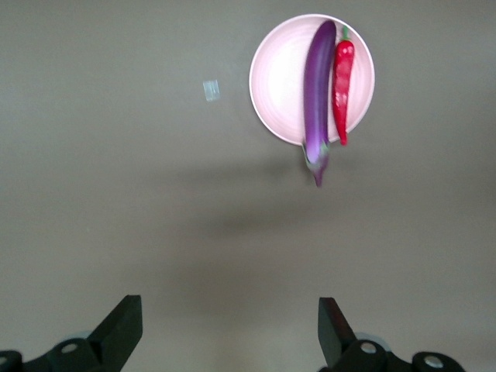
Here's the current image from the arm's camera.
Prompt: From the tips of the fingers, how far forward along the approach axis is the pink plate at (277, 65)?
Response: 0.345 meters

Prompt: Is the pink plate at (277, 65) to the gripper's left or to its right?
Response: Right

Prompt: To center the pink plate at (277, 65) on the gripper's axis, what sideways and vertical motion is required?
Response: 0.054 meters right, 0.234 meters up

